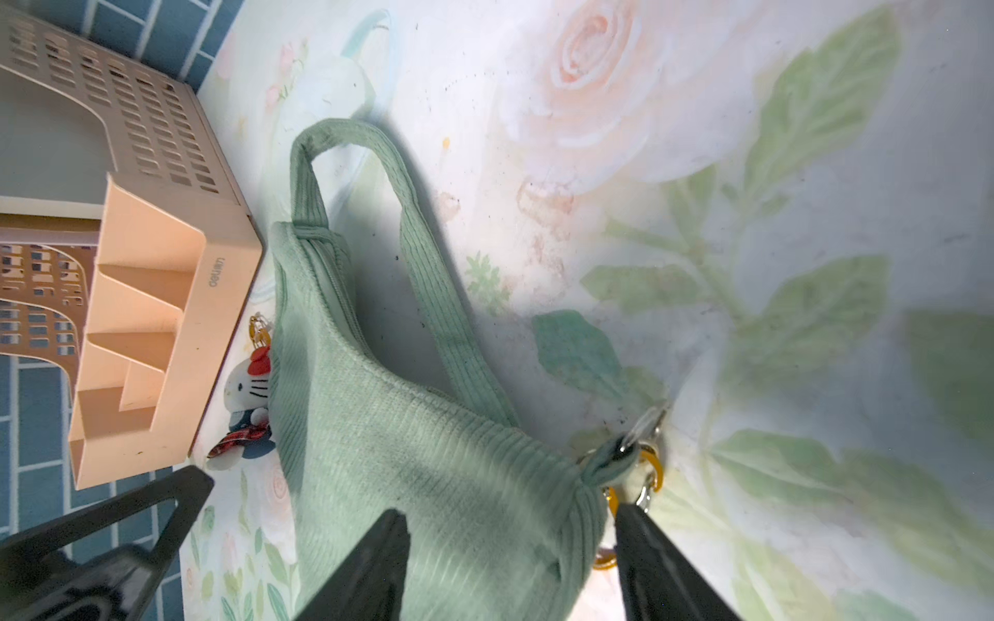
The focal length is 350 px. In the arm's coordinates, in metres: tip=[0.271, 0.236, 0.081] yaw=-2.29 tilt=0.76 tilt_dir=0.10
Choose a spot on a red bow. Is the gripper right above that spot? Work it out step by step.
Red bow: at (260, 361)
Spot straight below the gripper: (597, 450)
Gap right in the image ≈ -0.267 m
Gap up in the image ≈ 0.024 m
Image right, in the arm's axes = (cos(yaw), sin(yaw)) = (cos(-2.29), sin(-2.29)) = (-0.659, -0.752)
Image up, in the arm's axes = (-sin(yaw), cos(yaw)) = (0.752, -0.659)
Move = gap right × image right + gap up × image up = -0.267 × (-0.659, -0.752) + 0.024 × (0.752, -0.659) = (0.194, 0.185) m
New position = tip + move = (0.271, 0.236) + (0.194, 0.185) = (0.465, 0.421) m
Distance to move = √(0.194² + 0.185²) = 0.268 m
Lined up (within 0.02 m)? 0.268 ≥ 0.02, so no
